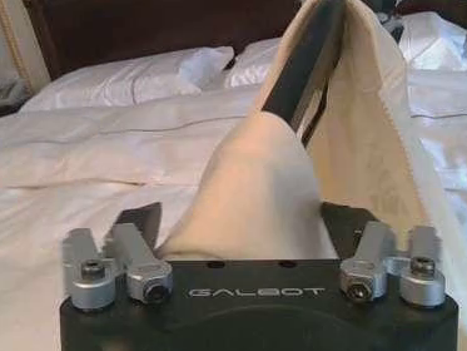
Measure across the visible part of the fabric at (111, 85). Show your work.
Physical span ≈ 80.4 cm
Opposite edges: (30, 99), (225, 66)
Apparent span = √((225 − 30)² + (99 − 66)²) = 198 px
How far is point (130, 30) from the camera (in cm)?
218.6
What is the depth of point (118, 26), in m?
2.203
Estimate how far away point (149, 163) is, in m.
1.084
